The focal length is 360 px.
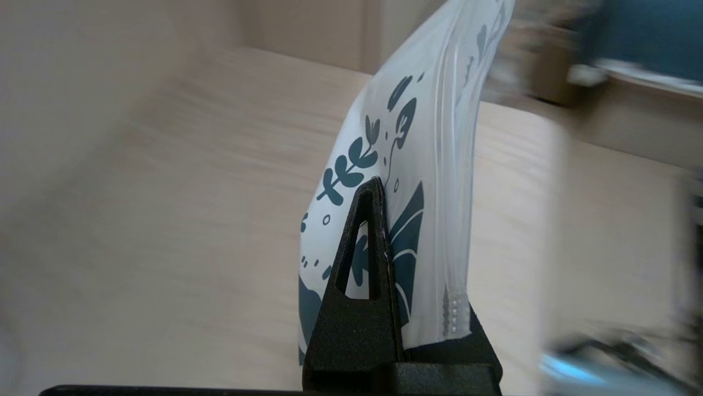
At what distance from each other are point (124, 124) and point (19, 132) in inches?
2.85

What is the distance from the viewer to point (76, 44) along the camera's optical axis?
0.917 ft

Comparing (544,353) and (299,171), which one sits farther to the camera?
(299,171)

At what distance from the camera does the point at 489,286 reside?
0.22 m

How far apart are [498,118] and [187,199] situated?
0.26m

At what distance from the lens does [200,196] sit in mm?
258

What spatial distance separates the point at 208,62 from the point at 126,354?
27.3 centimetres

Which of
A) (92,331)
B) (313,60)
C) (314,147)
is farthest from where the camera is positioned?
(313,60)

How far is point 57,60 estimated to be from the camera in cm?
27.4

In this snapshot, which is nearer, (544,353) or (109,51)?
(544,353)

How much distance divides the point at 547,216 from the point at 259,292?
204 millimetres

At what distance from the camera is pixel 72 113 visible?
0.30 m

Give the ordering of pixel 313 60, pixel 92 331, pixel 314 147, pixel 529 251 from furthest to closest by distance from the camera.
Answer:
pixel 313 60 → pixel 314 147 → pixel 529 251 → pixel 92 331

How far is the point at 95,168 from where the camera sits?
0.27 metres

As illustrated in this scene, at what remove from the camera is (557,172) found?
28.0 centimetres

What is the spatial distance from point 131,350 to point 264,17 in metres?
0.30

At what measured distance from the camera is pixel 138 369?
0.604 feet

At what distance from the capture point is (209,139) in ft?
0.96

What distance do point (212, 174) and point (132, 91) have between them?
137 millimetres

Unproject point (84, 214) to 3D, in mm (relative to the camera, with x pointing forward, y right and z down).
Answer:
(244, -185, 10)

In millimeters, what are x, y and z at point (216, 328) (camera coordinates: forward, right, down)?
(199, -77, 72)

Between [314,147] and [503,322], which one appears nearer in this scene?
[503,322]

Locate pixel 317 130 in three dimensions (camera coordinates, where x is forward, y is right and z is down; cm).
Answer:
(30.0, -2.9, -5.9)
